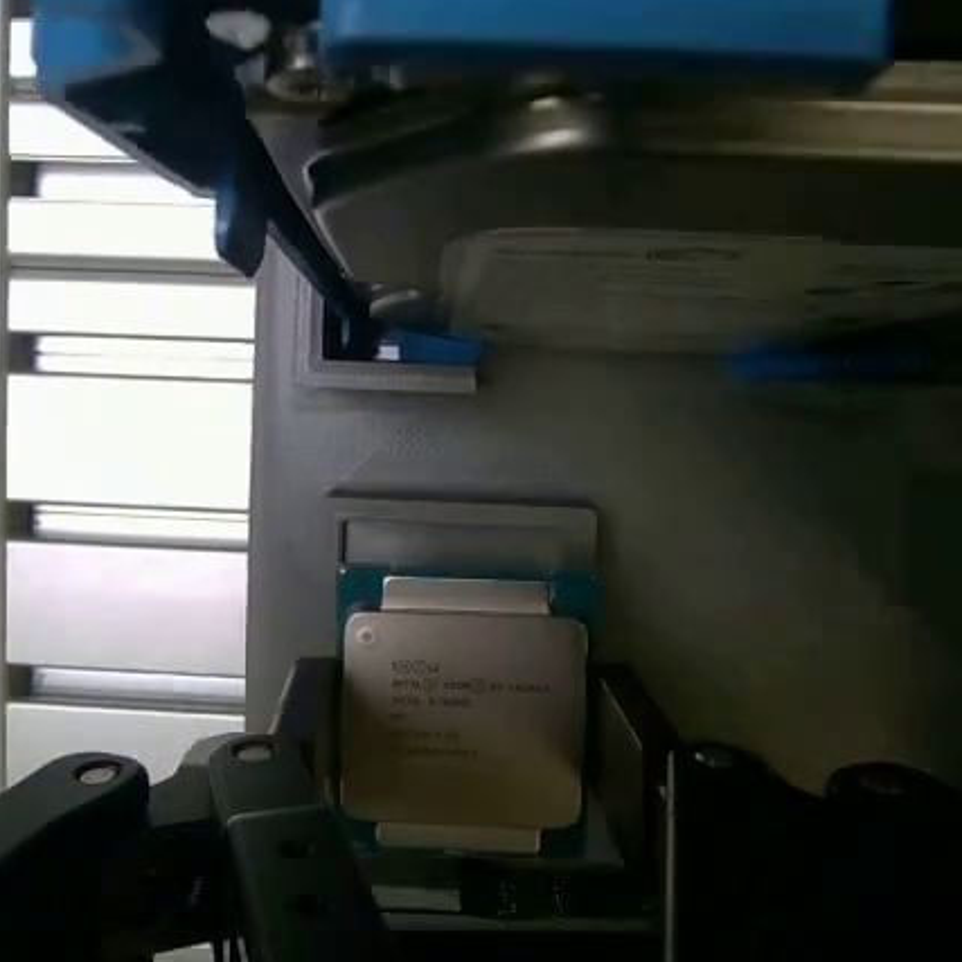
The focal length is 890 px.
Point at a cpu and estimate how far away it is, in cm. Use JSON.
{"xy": [462, 726], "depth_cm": 14.2}
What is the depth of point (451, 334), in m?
0.168
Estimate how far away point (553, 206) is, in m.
0.065
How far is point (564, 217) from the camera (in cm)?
6.8
